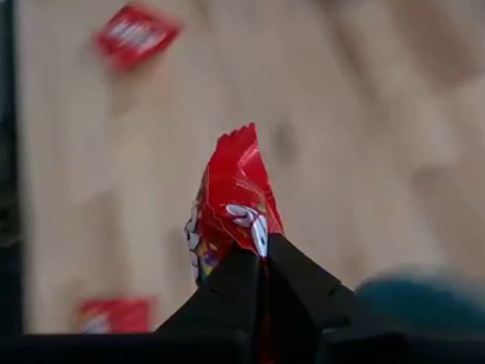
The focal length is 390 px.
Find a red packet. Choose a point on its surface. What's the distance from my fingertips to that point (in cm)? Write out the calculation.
Where the fingertips would meet: at (265, 251), depth ≈ 10.9 cm
Red packet: at (138, 33), depth ≈ 38.3 cm
Forward = object depth − fingertip depth = 38.3 − 10.9 = 27.4 cm
Right of the fingertips ≈ -9.9 cm
Down from the fingertips ≈ -16.9 cm
Distance = √(forward² + right² + down²) = √(27.4² + (-9.9)² + (-16.9)²) = 33.7 cm
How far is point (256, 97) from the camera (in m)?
0.33
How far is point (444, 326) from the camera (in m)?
0.23
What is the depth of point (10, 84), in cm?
43.9
